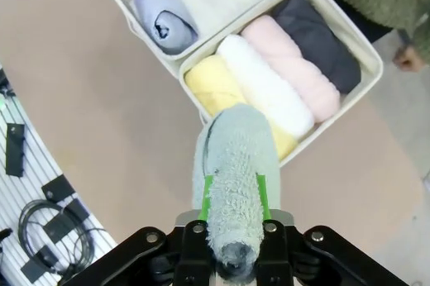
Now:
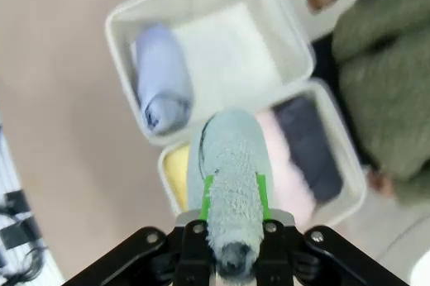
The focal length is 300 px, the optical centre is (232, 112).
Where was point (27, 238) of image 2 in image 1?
[73, 224]
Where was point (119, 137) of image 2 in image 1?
[138, 85]
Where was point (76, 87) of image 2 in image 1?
[88, 53]
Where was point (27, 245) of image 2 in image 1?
[74, 231]
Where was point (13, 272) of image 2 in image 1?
[66, 266]
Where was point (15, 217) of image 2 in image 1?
[57, 206]
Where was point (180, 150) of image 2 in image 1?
[198, 64]
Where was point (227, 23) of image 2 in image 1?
out of view
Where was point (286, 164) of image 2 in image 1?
[298, 60]
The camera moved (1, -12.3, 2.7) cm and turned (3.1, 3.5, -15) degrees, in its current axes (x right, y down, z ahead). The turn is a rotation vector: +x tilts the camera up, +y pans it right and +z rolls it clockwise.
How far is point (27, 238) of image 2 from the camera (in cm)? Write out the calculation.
Same point in image 1: (73, 224)
Lens distortion: too large to triangulate
Depth by eye ≈ 61.0 cm
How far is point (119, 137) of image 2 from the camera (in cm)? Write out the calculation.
Same point in image 1: (138, 85)
Lens distortion: too large to triangulate
Depth by eye ≈ 54.5 cm
